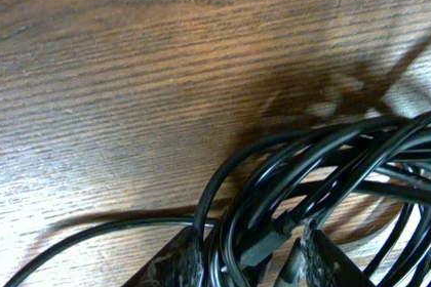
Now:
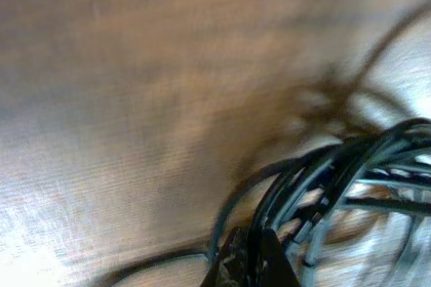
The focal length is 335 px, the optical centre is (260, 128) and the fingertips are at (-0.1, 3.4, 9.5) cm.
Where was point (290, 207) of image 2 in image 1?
[290, 185]
